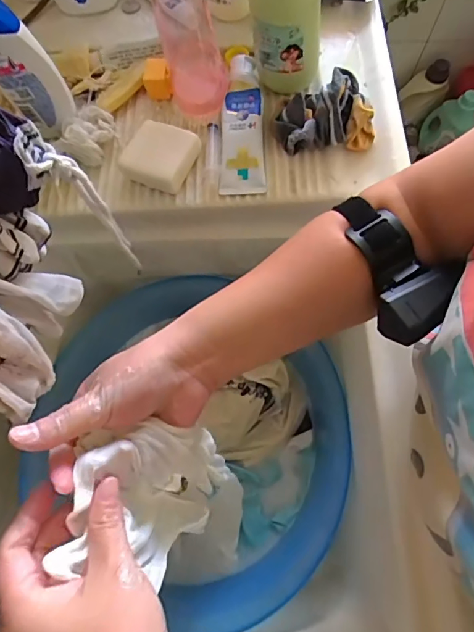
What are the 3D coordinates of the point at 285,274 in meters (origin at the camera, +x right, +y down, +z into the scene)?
(0.034, -0.030, 0.302)

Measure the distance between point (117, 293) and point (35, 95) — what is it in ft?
0.87

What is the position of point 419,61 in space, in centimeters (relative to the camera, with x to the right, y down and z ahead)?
(65.6, -91.0, 141.4)

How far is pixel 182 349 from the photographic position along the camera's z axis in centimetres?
29.8

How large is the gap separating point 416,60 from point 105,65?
1.36 meters

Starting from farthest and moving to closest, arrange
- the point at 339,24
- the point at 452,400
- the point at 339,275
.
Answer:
the point at 339,24, the point at 339,275, the point at 452,400

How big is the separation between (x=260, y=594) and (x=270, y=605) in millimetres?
17

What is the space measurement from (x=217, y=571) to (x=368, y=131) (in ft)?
1.70

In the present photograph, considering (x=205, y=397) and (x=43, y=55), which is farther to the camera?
(x=43, y=55)

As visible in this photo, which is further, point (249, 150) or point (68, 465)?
point (249, 150)

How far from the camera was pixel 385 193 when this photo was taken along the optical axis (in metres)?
0.31

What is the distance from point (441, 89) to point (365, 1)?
1161mm

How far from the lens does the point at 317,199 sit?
434 mm

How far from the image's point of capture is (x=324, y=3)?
1.567 feet

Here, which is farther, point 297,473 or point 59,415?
point 297,473

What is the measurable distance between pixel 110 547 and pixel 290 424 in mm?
350

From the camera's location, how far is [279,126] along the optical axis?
17.09 inches

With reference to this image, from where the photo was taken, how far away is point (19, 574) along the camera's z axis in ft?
0.86

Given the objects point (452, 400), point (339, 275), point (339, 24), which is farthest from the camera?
point (339, 24)

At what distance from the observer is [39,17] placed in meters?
0.52

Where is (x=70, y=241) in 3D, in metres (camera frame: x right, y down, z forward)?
(-0.188, -0.087, 0.495)

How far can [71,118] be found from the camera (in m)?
0.45

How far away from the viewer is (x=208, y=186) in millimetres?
439
